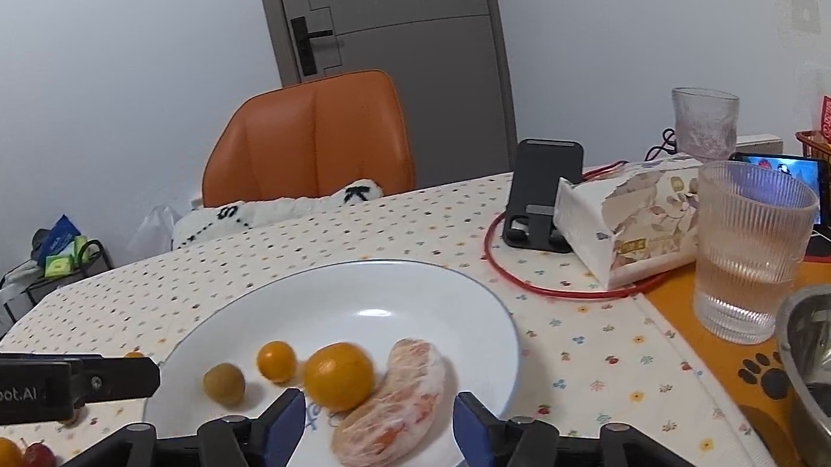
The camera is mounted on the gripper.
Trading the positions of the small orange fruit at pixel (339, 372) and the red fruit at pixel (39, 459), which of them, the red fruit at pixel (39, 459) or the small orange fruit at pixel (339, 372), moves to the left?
the small orange fruit
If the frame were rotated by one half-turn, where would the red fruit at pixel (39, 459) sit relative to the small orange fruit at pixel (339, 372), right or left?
right
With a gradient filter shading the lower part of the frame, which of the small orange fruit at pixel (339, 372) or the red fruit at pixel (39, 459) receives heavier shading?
the red fruit
